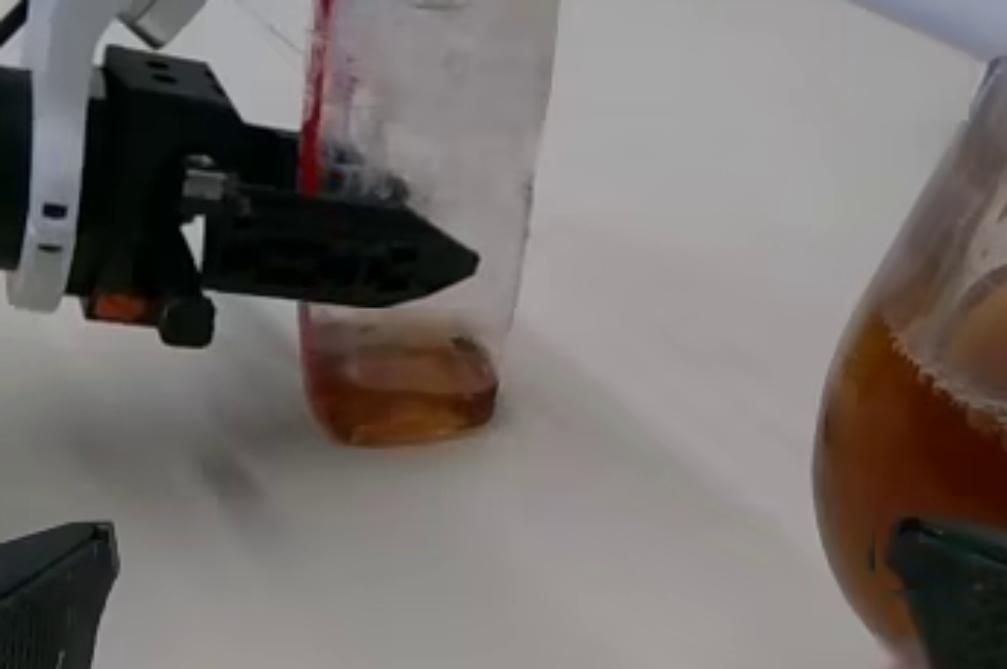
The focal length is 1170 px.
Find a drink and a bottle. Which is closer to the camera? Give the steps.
Drink: at (394, 382), depth ≈ 34.4 cm
Bottle: at (435, 10), depth ≈ 28.8 cm
Comparison: 28.8 < 34.4
Answer: bottle
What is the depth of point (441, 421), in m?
0.355
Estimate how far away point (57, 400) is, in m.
0.359
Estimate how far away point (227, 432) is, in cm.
35.3
